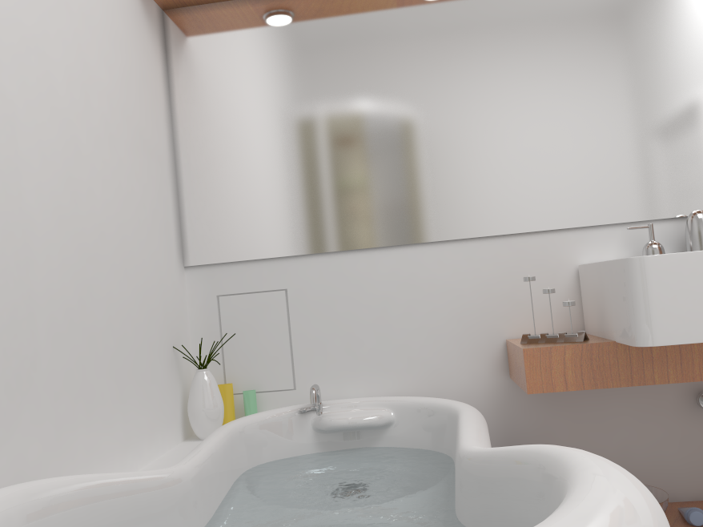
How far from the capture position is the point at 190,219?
238 cm

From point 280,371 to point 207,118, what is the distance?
89 cm

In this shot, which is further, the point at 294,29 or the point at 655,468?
the point at 294,29

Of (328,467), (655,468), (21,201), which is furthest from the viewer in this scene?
(655,468)

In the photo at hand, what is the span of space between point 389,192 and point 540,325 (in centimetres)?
64

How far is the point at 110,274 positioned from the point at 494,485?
1.08m

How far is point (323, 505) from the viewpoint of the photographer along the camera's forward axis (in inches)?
63.0

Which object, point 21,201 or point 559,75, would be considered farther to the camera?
point 559,75

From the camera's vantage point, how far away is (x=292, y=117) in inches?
93.1

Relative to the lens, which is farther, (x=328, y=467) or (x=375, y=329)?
(x=375, y=329)

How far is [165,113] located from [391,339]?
3.46 feet

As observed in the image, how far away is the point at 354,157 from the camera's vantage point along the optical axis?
2.34 metres

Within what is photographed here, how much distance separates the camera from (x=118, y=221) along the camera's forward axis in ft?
6.15

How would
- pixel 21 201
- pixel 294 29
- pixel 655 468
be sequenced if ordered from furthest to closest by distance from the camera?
pixel 294 29
pixel 655 468
pixel 21 201

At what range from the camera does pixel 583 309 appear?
2.25 metres

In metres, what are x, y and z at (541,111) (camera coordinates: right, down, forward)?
(0.61, -0.49, 2.29)

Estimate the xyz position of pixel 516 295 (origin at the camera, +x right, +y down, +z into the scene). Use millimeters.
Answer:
(525, 101, 2286)

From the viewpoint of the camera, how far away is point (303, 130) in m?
2.36

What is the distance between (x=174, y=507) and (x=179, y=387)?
848 millimetres

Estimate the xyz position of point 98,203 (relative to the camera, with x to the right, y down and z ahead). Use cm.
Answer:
(-63, -15, 176)

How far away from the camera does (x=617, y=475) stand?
87 centimetres

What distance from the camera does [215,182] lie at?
7.81 ft

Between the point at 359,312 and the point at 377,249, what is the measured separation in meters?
0.22
